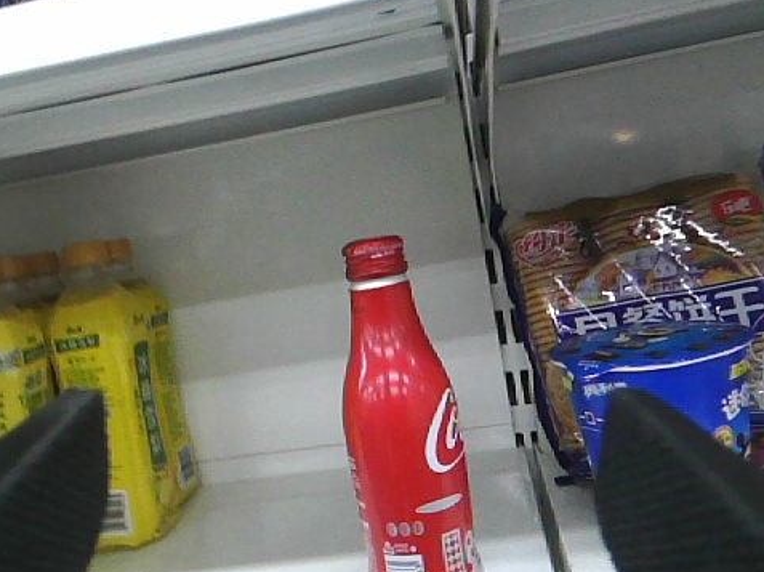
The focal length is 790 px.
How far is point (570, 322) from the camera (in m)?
0.533
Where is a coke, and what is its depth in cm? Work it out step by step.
Pixel: (407, 449)
Opposite edges: (350, 457), (461, 440)
Size in the image = sqrt((461 - 350)^2 + (457 - 440)^2) = 112 px
Physical size ≈ 5.0 cm
Distance from the camera = focal length * physical size / size in the image = 790 * 5.0 / 112 = 35.3 cm
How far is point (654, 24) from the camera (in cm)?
45.0
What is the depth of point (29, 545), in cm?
9.1
